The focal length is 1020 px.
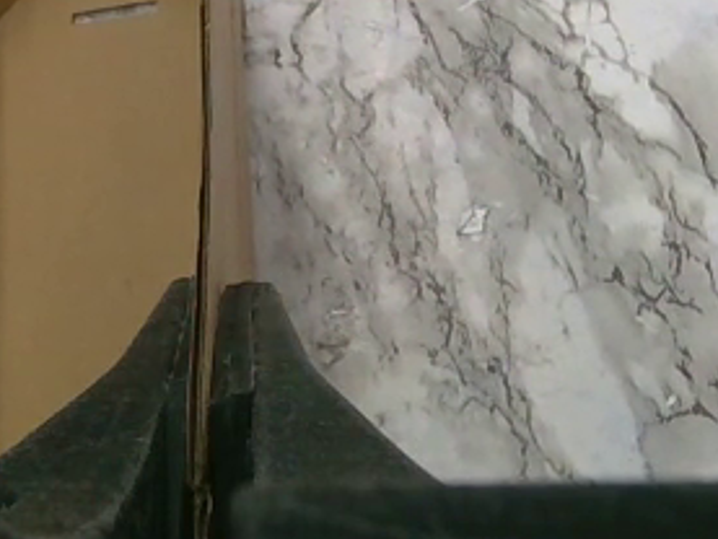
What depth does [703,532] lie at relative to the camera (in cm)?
3.5

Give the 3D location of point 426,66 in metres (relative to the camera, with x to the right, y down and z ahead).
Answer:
(0.021, -0.065, 0.323)

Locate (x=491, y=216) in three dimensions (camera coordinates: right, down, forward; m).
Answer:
(0.039, -0.016, 0.307)

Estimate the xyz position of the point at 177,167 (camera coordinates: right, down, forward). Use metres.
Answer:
(-0.057, -0.032, 0.313)

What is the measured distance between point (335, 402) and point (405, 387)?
0.20 meters

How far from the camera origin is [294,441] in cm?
8.7

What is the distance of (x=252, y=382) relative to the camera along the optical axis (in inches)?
4.01

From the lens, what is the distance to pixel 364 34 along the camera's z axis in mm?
327

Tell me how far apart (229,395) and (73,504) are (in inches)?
1.12

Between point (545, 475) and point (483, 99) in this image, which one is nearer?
point (545, 475)

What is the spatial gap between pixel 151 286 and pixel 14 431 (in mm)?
57

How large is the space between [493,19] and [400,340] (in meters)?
0.11

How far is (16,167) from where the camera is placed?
0.32m

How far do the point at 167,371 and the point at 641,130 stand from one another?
0.24 meters

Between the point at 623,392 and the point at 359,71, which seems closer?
the point at 623,392

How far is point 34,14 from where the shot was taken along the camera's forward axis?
1.092 feet

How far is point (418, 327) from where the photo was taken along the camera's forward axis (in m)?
0.30

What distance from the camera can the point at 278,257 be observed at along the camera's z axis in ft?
1.01

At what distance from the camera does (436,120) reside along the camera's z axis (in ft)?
1.04

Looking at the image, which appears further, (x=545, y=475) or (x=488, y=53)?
(x=488, y=53)

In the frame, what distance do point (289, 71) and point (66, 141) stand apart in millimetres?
75
